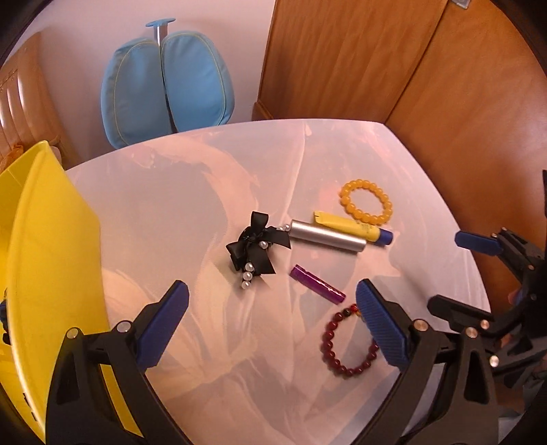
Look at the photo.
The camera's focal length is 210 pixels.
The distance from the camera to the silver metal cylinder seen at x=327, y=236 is 208 millimeters.
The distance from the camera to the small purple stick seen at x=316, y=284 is 189 millimeters.
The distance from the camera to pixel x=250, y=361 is 150 millimeters.
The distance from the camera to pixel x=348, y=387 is 146 millimeters.
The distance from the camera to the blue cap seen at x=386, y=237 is 217 millimeters.
